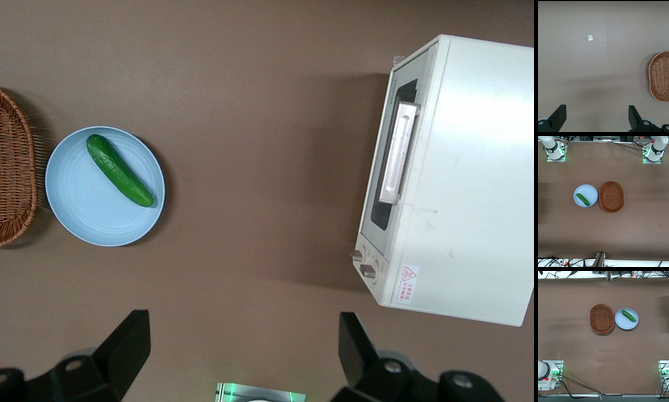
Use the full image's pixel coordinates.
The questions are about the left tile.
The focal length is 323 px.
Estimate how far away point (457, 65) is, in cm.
38.8
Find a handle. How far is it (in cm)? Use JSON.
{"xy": [398, 153], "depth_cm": 42.1}
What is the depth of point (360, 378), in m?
0.093
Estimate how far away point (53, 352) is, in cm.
68.0
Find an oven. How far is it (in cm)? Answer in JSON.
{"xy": [476, 176], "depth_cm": 40.8}
